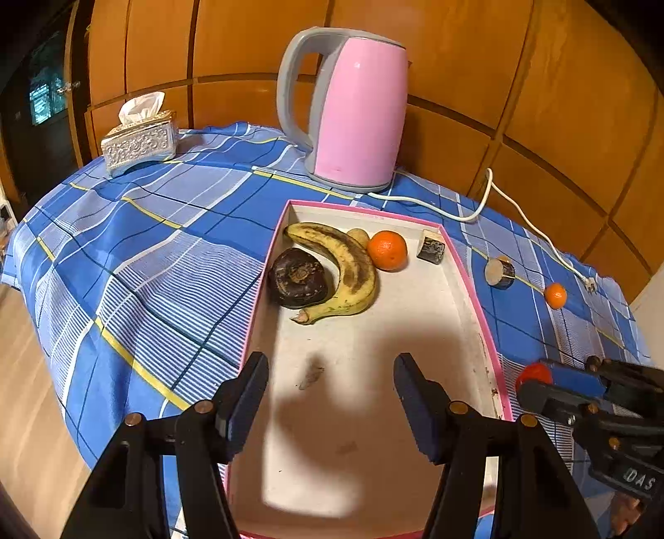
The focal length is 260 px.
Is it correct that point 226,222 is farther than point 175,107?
No

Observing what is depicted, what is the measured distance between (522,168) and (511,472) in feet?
1.866

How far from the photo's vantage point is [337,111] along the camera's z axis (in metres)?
0.270

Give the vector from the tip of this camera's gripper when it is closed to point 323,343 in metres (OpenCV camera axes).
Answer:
(-0.005, 0.006, 0.061)

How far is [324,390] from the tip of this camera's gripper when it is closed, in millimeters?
51

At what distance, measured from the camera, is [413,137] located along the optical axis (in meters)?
0.428

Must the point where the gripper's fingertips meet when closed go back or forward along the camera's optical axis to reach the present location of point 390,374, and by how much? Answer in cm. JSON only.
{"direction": "forward", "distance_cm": 5.1}

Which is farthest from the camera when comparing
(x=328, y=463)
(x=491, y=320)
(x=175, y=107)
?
(x=175, y=107)

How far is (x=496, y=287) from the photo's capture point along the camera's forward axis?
0.275 meters

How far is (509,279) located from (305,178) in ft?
1.043

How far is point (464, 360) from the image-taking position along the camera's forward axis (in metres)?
0.197

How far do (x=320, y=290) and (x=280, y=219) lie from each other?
0.089m

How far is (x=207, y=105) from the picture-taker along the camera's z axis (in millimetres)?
494

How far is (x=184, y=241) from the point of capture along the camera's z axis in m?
0.249

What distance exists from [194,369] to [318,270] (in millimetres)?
123

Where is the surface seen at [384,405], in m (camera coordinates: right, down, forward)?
(0.038, 0.083, 0.165)

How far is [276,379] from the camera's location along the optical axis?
0.166m

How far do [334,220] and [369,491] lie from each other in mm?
261

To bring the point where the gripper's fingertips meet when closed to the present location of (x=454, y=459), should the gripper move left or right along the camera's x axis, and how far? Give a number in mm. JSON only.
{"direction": "right", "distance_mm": 34}

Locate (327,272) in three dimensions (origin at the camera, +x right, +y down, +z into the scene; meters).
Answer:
(-0.003, -0.016, 0.240)

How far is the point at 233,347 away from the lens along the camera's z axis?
17.7 cm

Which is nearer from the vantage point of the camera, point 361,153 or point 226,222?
point 226,222

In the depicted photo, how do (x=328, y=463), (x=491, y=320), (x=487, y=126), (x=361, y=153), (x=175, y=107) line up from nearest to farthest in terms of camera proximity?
(x=328, y=463) → (x=491, y=320) → (x=361, y=153) → (x=487, y=126) → (x=175, y=107)

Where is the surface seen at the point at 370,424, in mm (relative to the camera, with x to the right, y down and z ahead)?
(27, 92, 154)

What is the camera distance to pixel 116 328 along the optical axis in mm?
154

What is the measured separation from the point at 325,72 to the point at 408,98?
0.751 ft

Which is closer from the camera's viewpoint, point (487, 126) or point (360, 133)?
point (360, 133)
